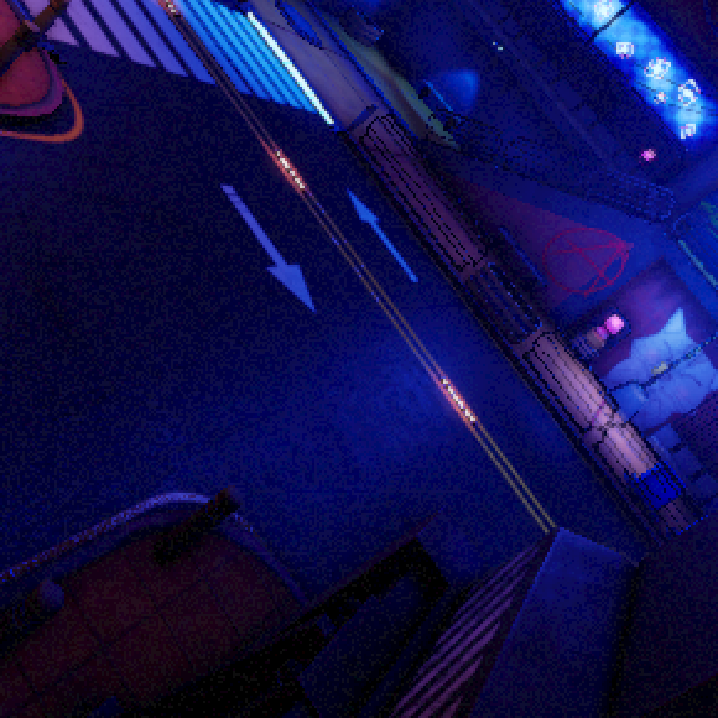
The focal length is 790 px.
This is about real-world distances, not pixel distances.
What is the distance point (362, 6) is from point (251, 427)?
2552 centimetres

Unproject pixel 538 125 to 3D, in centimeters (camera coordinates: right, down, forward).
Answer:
(758, -990, 3171)

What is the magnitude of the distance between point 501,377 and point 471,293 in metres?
2.88

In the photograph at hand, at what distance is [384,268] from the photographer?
59.3 feet

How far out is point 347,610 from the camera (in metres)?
5.57

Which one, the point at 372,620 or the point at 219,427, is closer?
the point at 372,620

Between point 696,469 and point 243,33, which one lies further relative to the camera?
point 696,469

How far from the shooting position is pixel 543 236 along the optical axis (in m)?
26.2

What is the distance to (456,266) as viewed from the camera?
851 inches

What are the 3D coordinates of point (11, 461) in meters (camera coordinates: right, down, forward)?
(-3.16, 0.87, 7.72)

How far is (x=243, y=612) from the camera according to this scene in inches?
336

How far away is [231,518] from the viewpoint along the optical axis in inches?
373

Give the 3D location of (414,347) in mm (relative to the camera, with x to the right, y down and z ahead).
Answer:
(1208, -337, 16558)

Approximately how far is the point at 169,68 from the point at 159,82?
98 cm

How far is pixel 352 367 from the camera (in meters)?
13.9

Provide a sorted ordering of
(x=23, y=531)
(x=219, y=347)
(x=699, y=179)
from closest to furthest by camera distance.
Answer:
(x=23, y=531) < (x=219, y=347) < (x=699, y=179)

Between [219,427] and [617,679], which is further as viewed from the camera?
[219,427]

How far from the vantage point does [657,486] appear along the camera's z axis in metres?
20.9

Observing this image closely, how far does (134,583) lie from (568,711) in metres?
4.87

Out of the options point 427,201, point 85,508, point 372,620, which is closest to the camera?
point 372,620

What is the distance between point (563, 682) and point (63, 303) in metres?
7.27

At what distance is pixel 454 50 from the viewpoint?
32604 millimetres

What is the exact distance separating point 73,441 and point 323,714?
15.3ft
